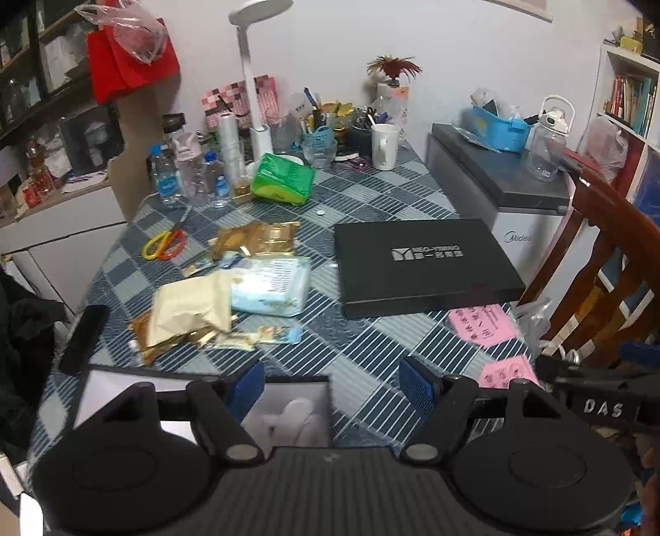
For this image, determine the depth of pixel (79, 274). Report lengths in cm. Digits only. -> 95
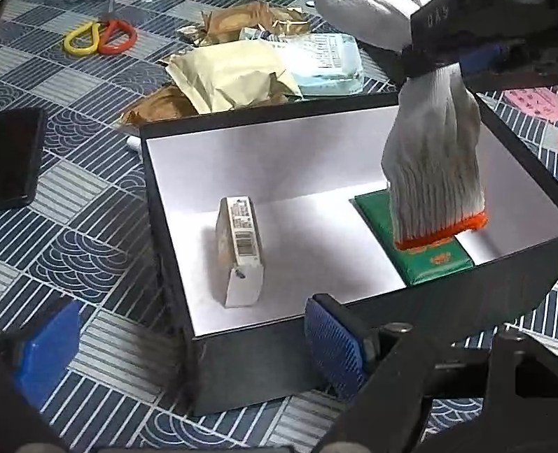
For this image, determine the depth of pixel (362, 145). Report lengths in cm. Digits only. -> 49
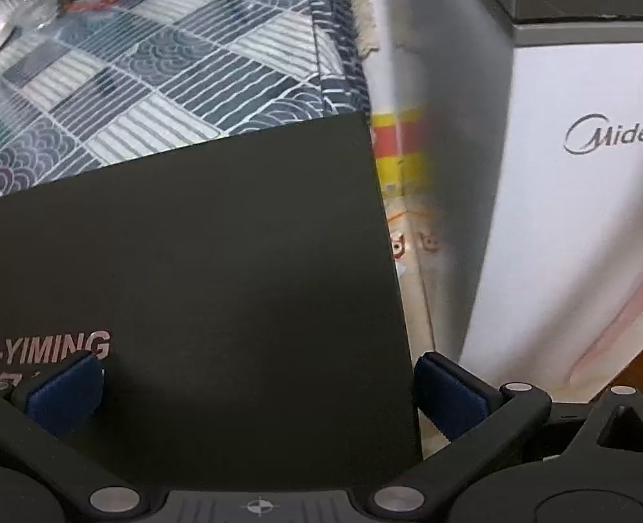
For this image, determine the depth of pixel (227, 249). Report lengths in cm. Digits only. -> 15
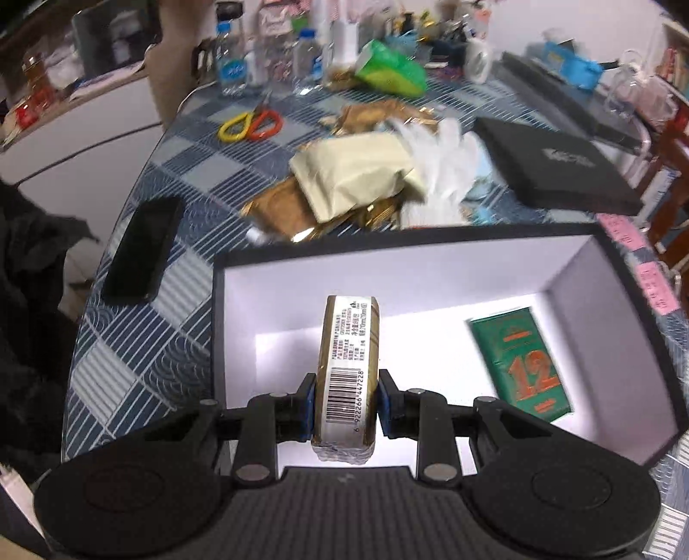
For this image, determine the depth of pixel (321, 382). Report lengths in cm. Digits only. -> 13
